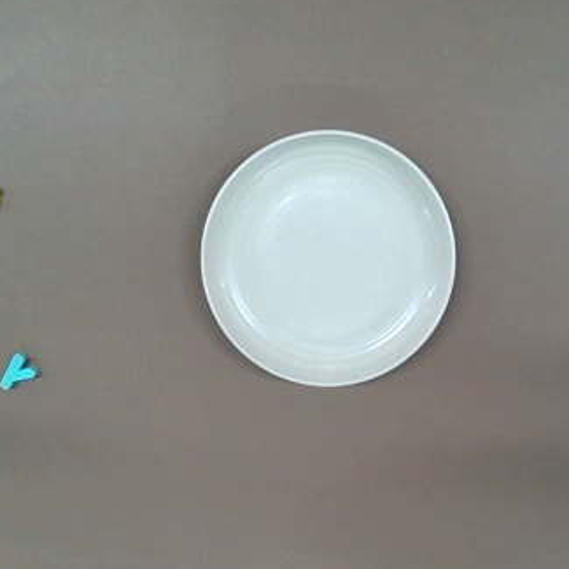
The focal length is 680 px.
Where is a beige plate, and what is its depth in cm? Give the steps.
Position in the image: (328, 258)
Opposite edges: (328, 130), (328, 387)
Size in pixels = 387 - 130 = 257 px
Real size ≈ 20.0 cm
Depth = focal length × real size / size in pixels = 680 × 20.0 / 257 = 52.9 cm
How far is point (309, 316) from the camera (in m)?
0.557
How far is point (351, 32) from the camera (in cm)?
50.5
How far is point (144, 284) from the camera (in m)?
0.556
